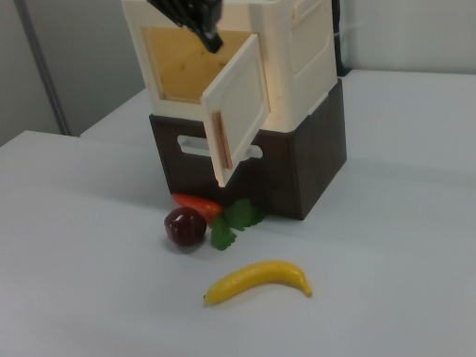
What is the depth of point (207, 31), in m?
0.736
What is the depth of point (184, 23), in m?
0.749
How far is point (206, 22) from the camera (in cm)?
70.6
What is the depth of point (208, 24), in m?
0.707
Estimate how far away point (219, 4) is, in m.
0.690
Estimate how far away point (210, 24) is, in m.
0.705
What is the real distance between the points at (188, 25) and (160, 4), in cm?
4.6
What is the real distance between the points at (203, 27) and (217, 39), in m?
0.029
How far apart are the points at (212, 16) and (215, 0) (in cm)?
2.5
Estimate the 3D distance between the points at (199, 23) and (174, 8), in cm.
3.4
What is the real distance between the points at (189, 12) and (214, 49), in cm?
7.0
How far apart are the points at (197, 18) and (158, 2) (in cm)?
6.2
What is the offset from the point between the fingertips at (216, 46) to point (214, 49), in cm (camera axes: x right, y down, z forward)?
-0.2, 0.6, -1.1
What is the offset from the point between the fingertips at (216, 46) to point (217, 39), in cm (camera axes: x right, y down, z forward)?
0.3, -0.5, -2.1
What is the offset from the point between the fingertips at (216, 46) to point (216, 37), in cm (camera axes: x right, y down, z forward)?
0.2, -0.7, -2.3
